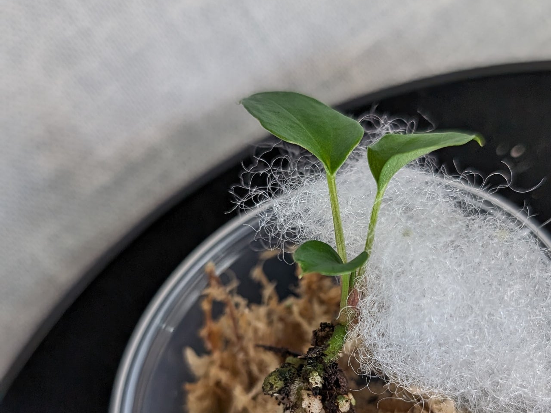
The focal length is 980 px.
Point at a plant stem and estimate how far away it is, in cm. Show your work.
Position in the image: (339, 237)
Opposite edges: (329, 171), (343, 309)
Apparent span = √((343 − 329)² + (309 − 171)²) = 139 px
Actual span ≈ 1.8 cm
Distance = focal length × actual span ÷ apparent span = 980 × 1.8 ÷ 139 = 12.7 cm
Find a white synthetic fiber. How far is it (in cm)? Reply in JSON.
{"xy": [444, 293], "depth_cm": 14.1}
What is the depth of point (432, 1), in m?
0.202
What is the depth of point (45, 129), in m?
0.198
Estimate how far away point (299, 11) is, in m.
0.198
